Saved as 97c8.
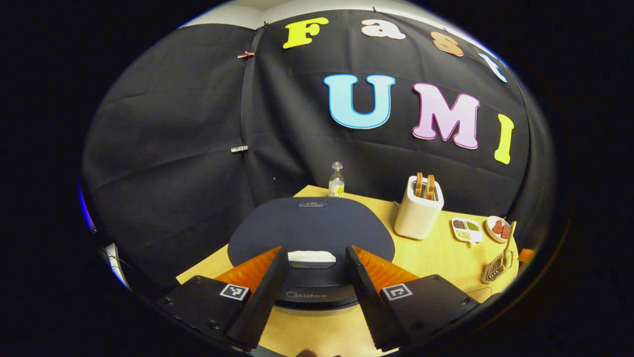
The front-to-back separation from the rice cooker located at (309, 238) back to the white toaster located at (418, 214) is 20.6 centimetres.
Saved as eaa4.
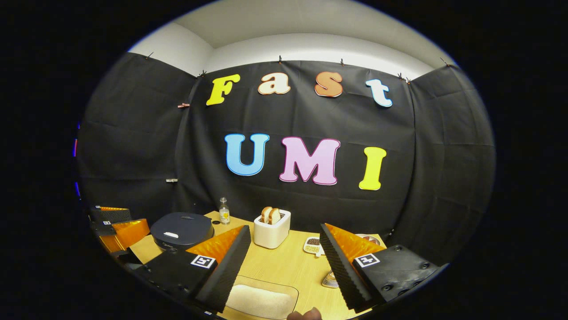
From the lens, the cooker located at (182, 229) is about 34.4 centimetres away.
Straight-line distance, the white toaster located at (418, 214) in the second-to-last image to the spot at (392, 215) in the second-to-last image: 18.3 centimetres.
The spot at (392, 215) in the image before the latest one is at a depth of 57.4 centimetres.
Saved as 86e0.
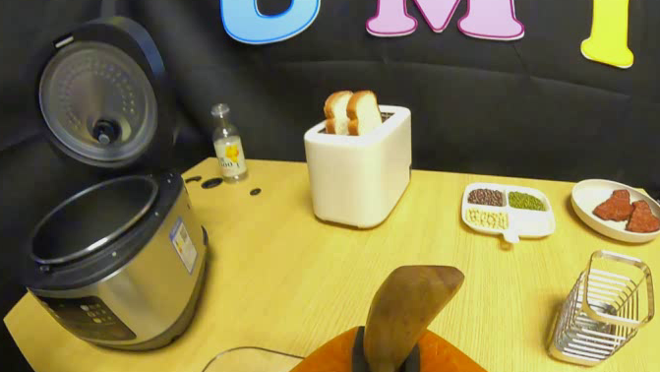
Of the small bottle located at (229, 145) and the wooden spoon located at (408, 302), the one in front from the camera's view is the wooden spoon.
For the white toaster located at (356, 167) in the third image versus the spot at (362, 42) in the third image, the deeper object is the spot at (362, 42) in the third image.
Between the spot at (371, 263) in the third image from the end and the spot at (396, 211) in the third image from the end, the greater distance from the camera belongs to the spot at (396, 211) in the third image from the end.
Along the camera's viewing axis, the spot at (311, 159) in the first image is 78.6 centimetres out.
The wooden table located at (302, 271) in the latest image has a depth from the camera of 39.5 centimetres.
